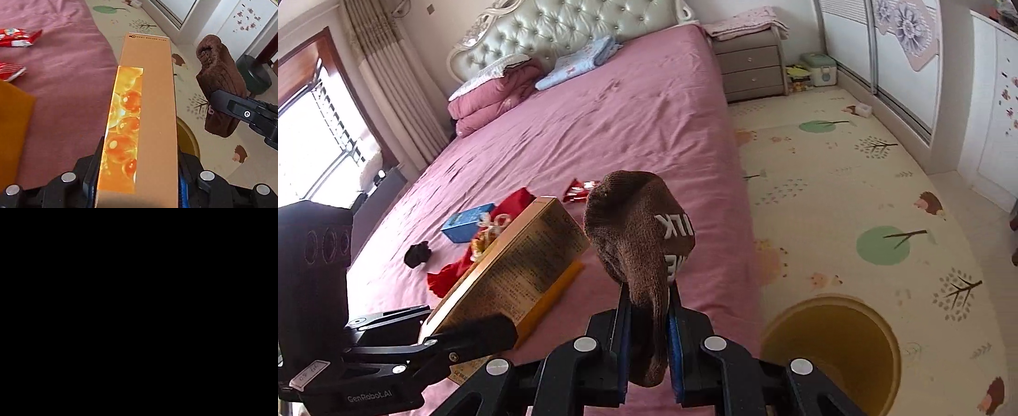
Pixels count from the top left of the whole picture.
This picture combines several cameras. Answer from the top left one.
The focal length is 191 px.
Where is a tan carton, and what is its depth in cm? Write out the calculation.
Position in the image: (144, 109)
Edge pixels: (106, 126), (176, 126)
Size in the image = 176 - 106 = 70 px
Actual size ≈ 3.4 cm
Depth = focal length · actual size / size in the image = 191 · 3.4 / 70 = 9.3 cm
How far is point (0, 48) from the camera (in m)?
0.25
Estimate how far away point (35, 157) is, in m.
0.18
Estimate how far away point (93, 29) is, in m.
0.38
